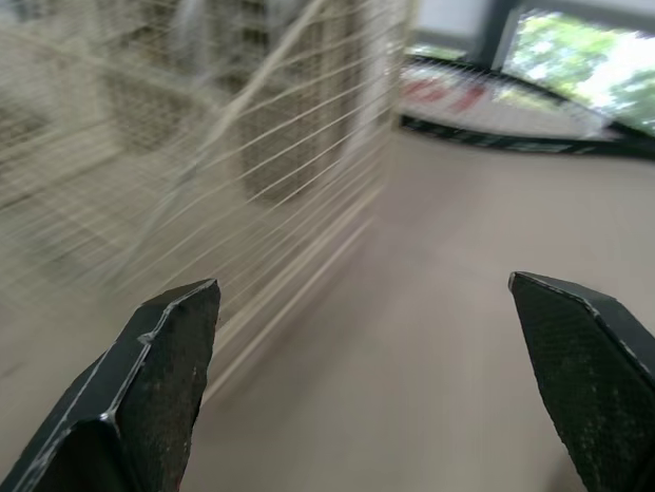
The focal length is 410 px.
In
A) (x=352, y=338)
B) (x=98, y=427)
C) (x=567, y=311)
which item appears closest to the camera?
(x=98, y=427)

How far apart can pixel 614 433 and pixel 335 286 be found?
187mm

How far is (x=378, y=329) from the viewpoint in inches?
8.93

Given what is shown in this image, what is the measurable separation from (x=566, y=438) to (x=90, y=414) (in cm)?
8.3

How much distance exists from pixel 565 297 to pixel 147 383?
0.250 feet

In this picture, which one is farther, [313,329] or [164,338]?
[313,329]

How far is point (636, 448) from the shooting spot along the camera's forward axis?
0.060m

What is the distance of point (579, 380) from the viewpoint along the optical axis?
0.243ft

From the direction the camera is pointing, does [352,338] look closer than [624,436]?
No

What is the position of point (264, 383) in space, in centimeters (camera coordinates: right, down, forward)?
(-3.1, 6.7, 20.1)

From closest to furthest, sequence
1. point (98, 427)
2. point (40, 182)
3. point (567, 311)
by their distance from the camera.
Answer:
point (98, 427) → point (567, 311) → point (40, 182)

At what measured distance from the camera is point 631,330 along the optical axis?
67 millimetres

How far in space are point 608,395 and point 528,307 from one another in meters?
0.029

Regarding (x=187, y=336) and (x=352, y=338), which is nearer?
(x=187, y=336)

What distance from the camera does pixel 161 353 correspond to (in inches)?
2.78

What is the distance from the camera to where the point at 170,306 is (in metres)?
0.077

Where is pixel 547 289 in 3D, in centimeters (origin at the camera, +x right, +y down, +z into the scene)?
(4.6, 0.9, 8.5)

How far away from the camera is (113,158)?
0.361 m

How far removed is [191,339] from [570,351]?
73 millimetres

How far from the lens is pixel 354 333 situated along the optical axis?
225 millimetres

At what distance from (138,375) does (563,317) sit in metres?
0.076

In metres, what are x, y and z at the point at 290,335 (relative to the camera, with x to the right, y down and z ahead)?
(-0.020, 0.048, 0.222)

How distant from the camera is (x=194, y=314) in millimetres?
86
